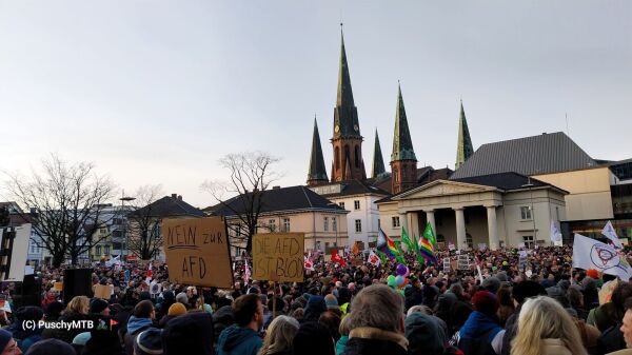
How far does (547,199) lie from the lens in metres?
63.2

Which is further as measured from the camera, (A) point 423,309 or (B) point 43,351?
(A) point 423,309

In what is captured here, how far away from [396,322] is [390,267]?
19.8m

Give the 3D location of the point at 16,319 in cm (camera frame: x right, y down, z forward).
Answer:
(-396, 188, 654)

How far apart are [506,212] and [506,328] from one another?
66.8m

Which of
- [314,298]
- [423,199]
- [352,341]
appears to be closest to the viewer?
[352,341]

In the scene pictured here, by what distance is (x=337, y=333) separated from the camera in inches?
225

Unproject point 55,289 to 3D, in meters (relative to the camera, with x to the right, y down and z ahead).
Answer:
(-8.36, 3.58, 15.88)

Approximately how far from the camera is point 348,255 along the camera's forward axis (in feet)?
136

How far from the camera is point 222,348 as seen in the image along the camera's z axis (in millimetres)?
4215

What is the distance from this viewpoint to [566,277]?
12617mm

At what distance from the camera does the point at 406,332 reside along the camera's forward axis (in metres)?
3.39

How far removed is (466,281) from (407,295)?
316 cm

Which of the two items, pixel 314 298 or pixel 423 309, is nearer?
pixel 423 309

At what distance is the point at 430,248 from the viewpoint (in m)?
20.7

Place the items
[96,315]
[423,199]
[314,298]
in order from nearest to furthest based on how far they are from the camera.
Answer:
[96,315] → [314,298] → [423,199]

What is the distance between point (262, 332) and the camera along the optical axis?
6.77 meters

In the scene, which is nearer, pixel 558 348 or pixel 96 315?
pixel 558 348

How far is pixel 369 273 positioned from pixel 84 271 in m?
10.9

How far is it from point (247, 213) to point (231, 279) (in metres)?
57.8

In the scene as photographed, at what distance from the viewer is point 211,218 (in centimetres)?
655

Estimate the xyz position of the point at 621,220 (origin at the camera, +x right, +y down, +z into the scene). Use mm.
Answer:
(45339, 6399, 73375)

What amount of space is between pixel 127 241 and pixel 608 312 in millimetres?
76566
